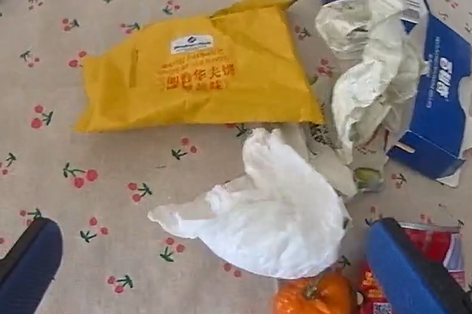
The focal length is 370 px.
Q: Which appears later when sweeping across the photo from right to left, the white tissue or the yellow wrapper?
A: The yellow wrapper.
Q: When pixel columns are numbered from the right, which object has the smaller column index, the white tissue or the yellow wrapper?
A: The white tissue.
